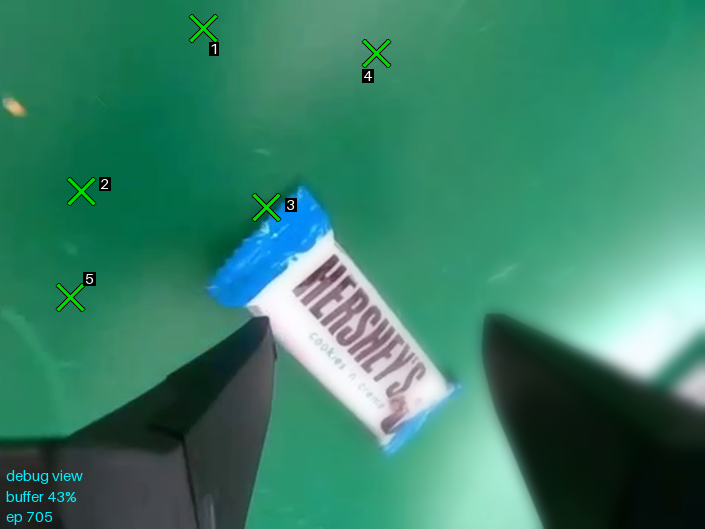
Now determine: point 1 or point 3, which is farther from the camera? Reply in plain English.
point 3
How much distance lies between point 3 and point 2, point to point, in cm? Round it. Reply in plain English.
Estimated: 4 cm.
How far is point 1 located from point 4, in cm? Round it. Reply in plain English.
About 4 cm apart.
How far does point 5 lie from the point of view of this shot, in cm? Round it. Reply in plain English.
It's about 11 cm away.
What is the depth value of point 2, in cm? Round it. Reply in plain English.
10 cm, roughly.
